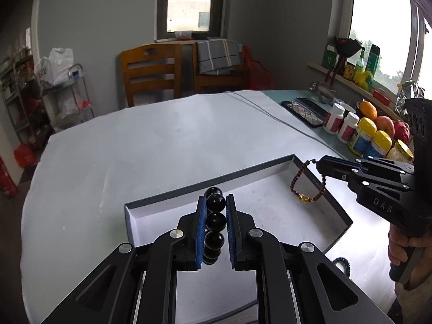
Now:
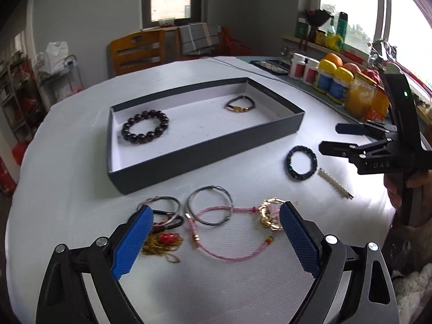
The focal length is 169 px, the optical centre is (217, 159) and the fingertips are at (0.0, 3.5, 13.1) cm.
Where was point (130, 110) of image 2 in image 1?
[150, 207]
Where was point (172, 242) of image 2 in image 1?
out of view
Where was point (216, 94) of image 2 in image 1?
[256, 177]
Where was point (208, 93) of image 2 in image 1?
[249, 179]
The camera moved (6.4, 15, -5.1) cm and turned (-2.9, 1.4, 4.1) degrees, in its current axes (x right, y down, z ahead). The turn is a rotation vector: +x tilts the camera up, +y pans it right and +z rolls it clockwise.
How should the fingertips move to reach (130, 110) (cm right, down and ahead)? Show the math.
Same point in image 1: (150, 207)
Lens distortion: too large to triangulate
Estimated depth ≈ 26.8 cm
Right of the camera ≈ -15.6 cm
Down from the camera ≈ -8.9 cm
Offset = (right, down, depth) − fingertips = (-15.6, -8.9, 26.8) − (0.0, 3.5, 13.1) = (-15.6, -12.4, 13.7) cm
Between the fingers? no
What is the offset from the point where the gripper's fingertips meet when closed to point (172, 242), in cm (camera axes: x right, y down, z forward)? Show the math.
Same point in image 1: out of view, so can't triangulate
Estimated depth ≈ 13.6 cm
Right of the camera ≈ -4.0 cm
Down from the camera ≈ 7.5 cm
Offset = (right, down, depth) − fingertips = (-4.0, 7.5, 13.6) − (0.0, 3.5, 13.1) = (-4.0, 4.0, 0.5) cm
Between the fingers? no
